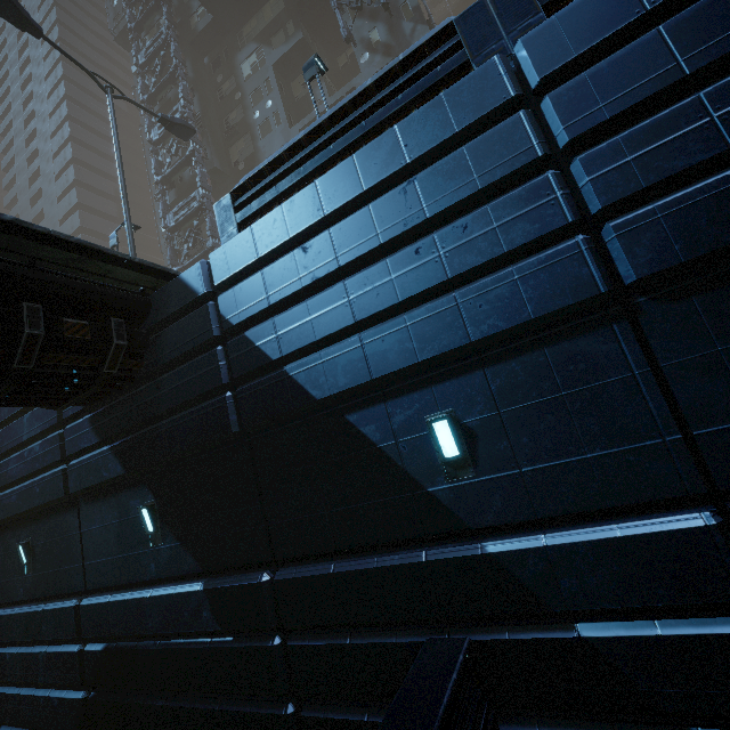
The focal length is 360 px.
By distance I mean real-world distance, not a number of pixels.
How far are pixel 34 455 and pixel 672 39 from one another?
14872mm

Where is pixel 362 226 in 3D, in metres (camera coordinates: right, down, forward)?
(-0.04, -2.13, 5.60)

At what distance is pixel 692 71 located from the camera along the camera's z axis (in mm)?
3848

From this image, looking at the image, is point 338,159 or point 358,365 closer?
point 358,365

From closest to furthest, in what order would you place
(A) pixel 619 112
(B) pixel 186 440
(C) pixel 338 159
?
(A) pixel 619 112 → (C) pixel 338 159 → (B) pixel 186 440

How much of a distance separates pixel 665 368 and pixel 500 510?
8.04ft

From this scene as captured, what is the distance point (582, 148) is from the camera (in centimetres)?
444

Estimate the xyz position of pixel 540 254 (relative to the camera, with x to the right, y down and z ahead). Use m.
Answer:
(2.13, -1.34, 4.43)

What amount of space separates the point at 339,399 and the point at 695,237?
184 inches

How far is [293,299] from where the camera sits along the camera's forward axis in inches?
245

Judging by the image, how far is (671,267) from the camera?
3.82 m

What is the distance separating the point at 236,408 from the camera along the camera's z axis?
6.70m

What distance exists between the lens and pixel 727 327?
373cm

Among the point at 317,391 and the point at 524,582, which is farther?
the point at 317,391

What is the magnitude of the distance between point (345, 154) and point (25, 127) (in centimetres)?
6532

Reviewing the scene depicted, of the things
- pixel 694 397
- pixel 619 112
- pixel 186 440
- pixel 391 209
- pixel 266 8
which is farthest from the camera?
pixel 266 8

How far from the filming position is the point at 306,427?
19.9ft

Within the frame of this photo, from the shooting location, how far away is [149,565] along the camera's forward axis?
7.65 meters

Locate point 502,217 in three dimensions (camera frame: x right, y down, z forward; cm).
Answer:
(175, -188, 464)

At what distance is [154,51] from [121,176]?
80.7 feet

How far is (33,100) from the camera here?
46250 millimetres

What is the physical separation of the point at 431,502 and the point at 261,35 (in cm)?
3635

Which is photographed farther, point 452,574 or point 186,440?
point 186,440
